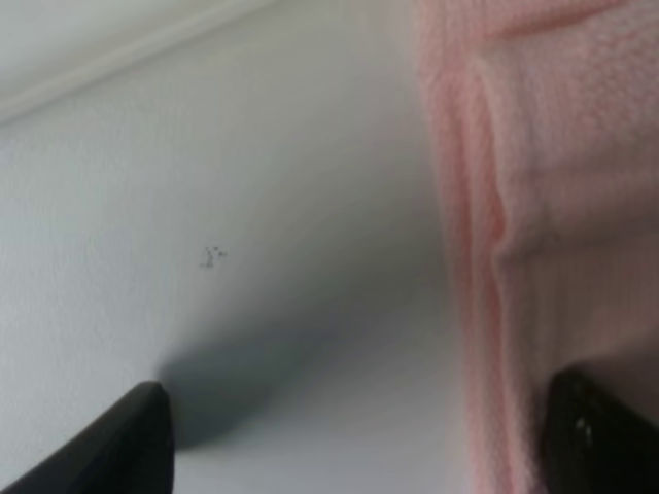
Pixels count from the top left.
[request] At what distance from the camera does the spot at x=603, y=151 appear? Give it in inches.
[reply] 3.9 in from the camera.
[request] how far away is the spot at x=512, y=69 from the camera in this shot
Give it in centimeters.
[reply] I'd estimate 9.8 cm.
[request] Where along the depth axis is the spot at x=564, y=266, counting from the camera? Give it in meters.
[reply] 0.106 m, roughly.
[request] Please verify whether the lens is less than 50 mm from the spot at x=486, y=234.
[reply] no
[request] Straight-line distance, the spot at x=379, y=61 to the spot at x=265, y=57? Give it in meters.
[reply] My estimate is 0.019 m.
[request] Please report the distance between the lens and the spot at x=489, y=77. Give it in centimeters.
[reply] Maybe 9.9 cm.
